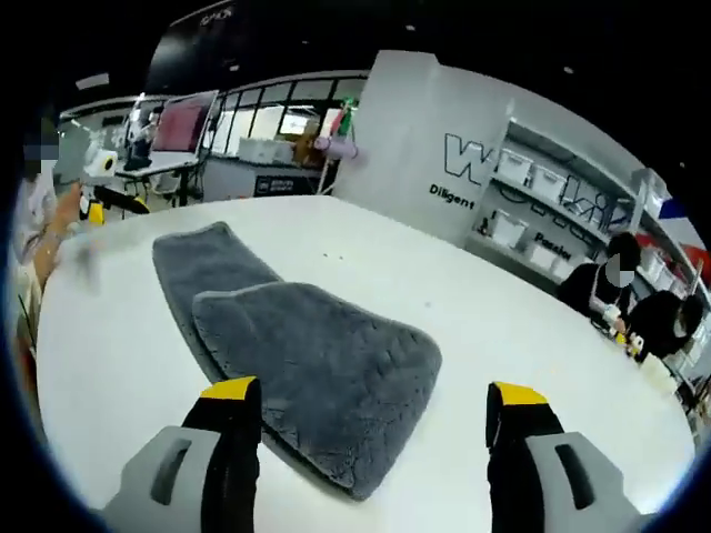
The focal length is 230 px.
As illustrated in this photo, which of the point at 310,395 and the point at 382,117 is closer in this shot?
the point at 310,395

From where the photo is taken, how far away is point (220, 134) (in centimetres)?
427.4

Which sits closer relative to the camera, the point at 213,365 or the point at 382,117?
the point at 213,365

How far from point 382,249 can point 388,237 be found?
0.137m

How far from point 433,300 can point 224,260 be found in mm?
379

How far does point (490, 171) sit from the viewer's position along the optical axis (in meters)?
1.570

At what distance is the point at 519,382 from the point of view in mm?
271

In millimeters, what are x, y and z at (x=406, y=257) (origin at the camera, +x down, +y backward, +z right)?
(-53, -616, 99)

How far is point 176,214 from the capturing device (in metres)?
0.460

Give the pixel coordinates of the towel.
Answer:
(301, 356)

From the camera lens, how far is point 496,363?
0.303 m

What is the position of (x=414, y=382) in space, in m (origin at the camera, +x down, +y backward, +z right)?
(0.092, -0.188, 0.040)

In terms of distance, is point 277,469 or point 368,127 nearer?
point 277,469

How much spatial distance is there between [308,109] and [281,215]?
386.8cm

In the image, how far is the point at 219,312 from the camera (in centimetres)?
21.0

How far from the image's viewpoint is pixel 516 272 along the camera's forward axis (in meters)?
2.177

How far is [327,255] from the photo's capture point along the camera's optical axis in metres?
0.486

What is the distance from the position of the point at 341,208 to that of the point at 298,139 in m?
2.171
